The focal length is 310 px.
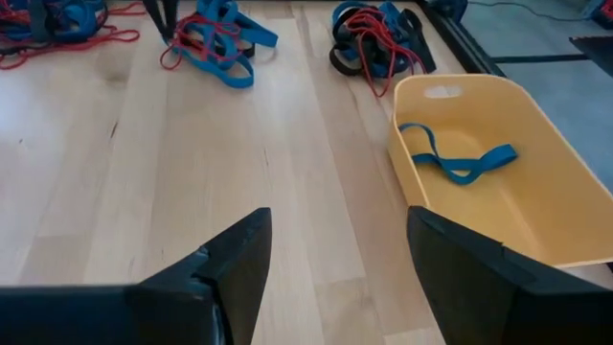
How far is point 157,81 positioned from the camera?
394 millimetres

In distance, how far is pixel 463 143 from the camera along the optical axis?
37.4 centimetres

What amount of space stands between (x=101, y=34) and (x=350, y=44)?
354mm

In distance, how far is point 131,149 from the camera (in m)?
0.33

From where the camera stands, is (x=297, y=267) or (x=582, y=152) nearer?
(x=297, y=267)

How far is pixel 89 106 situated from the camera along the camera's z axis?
1.181ft

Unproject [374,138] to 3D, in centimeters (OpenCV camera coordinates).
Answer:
(8.2, -3.9, 37.2)

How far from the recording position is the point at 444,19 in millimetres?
523

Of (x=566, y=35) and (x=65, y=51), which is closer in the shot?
(x=65, y=51)

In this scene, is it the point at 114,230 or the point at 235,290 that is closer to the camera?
the point at 235,290

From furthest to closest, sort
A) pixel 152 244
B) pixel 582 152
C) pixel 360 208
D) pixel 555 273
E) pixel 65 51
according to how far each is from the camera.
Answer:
pixel 582 152 > pixel 65 51 > pixel 360 208 > pixel 152 244 > pixel 555 273

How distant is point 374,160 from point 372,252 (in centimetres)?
10.9

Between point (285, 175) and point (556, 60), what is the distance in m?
2.56

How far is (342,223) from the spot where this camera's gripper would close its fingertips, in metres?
0.20

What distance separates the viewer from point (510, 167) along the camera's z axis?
335 millimetres

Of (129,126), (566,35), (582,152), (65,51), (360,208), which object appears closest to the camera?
(360,208)

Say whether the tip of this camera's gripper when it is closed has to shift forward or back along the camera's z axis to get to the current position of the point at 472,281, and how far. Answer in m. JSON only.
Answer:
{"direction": "back", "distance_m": 0.040}

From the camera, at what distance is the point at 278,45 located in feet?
1.52

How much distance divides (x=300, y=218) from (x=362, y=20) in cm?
31.3

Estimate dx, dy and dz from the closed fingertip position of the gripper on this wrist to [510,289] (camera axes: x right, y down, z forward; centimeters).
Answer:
(2.8, 0.4, -5.1)

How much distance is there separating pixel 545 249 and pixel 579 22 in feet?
10.22

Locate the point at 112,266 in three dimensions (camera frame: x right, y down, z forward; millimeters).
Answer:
(-162, 80, 260)

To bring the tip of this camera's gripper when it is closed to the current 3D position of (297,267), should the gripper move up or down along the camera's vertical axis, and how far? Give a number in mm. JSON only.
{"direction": "down", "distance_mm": 66}

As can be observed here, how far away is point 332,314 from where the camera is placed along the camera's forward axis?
0.25m

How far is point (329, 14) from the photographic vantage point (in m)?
0.53

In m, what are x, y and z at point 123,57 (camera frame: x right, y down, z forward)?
(-0.246, -0.154, 0.417)

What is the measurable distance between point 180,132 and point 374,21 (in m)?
0.31
